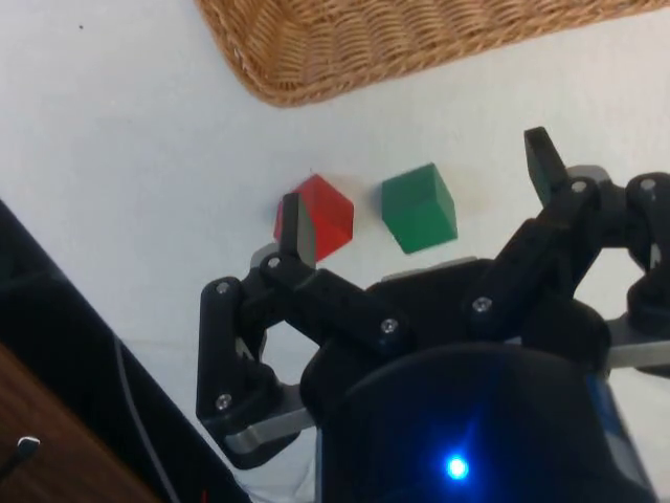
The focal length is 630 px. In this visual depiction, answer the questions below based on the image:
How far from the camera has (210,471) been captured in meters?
1.315

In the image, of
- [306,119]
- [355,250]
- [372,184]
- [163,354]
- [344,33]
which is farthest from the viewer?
[163,354]

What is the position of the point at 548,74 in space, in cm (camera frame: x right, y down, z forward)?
(15.7, -14.0, 47.9)

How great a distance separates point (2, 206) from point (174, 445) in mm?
773

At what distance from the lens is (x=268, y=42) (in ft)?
1.393

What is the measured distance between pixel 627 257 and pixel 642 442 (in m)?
0.366

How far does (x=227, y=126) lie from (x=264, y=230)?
11.8 cm

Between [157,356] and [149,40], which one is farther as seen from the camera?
[157,356]

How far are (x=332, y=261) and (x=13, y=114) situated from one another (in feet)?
1.009

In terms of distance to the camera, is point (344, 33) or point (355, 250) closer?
point (344, 33)

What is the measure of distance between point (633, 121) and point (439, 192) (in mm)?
159

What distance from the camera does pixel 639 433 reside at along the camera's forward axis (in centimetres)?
83.9

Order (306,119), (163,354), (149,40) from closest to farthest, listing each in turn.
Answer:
(149,40) < (306,119) < (163,354)

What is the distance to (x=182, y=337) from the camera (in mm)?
740

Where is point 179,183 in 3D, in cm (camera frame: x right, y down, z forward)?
(-14.2, -7.1, 57.3)

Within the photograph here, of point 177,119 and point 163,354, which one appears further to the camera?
point 163,354

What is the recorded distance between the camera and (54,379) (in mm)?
1044

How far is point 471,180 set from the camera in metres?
0.554

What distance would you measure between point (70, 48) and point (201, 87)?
99 millimetres

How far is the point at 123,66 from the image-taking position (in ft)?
1.614

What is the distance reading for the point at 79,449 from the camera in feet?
3.341

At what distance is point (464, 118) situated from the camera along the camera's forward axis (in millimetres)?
510

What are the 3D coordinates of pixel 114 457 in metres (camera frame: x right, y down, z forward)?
(-0.363, 0.318, 1.049)
